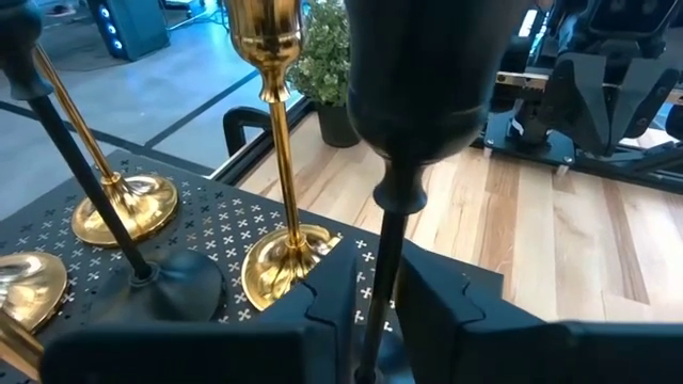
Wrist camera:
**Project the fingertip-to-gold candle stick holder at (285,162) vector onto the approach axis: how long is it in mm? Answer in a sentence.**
That'd be 53mm.

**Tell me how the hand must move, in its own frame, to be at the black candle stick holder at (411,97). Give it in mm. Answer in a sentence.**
The fingertips need to go 1mm right, 51mm up and 38mm back.

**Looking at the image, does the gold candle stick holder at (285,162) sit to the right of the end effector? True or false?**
False.

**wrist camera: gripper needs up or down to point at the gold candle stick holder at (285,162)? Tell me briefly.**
Should be up.

